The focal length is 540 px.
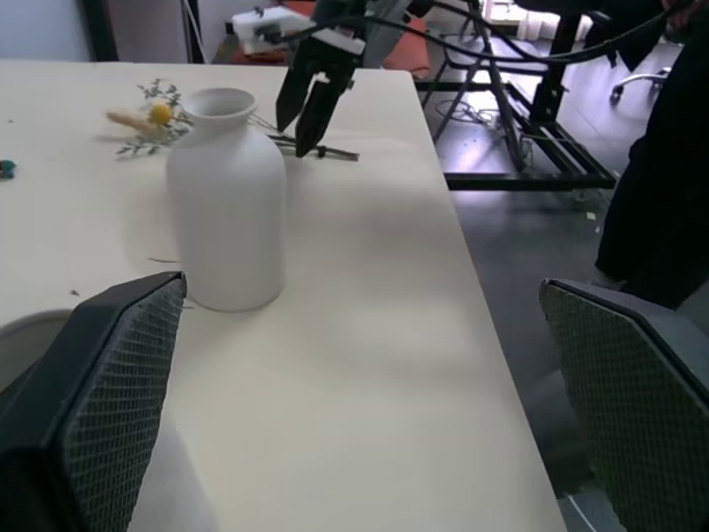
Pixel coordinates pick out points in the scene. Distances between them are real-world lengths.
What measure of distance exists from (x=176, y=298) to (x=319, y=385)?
251 millimetres

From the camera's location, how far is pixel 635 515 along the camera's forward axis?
75 mm

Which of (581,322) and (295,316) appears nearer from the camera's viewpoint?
(581,322)

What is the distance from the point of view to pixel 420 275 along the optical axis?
42.8cm

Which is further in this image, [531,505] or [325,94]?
[325,94]

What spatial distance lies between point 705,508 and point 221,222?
30.2 cm

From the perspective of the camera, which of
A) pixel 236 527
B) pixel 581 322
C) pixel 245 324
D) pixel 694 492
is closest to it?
pixel 694 492

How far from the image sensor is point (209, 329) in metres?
0.37

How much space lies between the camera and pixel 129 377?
0.239ft

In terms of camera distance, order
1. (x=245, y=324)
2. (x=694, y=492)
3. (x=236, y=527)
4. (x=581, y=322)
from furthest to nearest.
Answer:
(x=245, y=324) > (x=236, y=527) > (x=581, y=322) > (x=694, y=492)

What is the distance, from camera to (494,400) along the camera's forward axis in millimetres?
336

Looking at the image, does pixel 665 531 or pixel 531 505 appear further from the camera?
pixel 531 505

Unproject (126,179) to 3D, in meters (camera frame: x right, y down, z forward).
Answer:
(-0.221, -0.084, 0.505)

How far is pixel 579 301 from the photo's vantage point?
93 millimetres

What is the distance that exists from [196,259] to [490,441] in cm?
21.6

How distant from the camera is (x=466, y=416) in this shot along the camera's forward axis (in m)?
0.33

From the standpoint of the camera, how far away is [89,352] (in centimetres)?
6.6

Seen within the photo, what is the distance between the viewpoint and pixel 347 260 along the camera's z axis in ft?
1.44

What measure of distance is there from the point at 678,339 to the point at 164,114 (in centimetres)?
57.8

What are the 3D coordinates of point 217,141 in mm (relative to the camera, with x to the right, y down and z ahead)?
(-82, -75, 314)

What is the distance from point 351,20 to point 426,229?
18.6cm

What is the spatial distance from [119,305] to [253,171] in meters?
0.25

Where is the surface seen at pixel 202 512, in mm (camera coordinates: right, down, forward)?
(-70, 114, 243)
